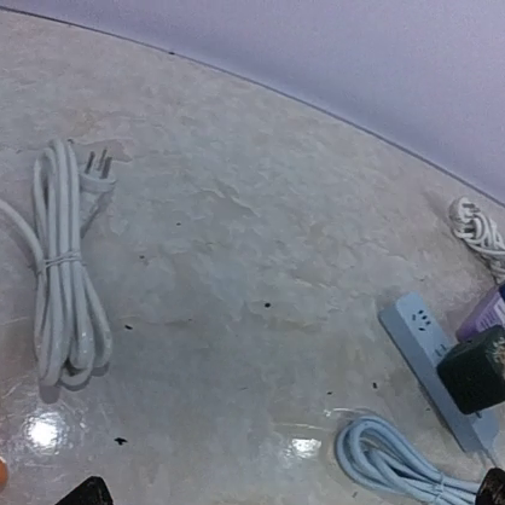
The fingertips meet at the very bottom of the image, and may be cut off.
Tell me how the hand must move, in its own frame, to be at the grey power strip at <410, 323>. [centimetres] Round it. Using the gripper's own axes, the move from the fingertips to the grey power strip at <410, 323> is 11 centimetres to the right, 11 centimetres down and 27 centimetres forward.
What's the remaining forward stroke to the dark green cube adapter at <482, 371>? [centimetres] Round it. Close to 21 centimetres.
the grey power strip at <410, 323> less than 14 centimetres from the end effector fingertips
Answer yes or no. No
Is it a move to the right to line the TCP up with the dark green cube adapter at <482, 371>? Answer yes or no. Yes
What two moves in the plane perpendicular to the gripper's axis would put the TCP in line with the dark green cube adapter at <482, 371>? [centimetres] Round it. It's 17 centimetres to the right and 12 centimetres down in the gripper's frame.
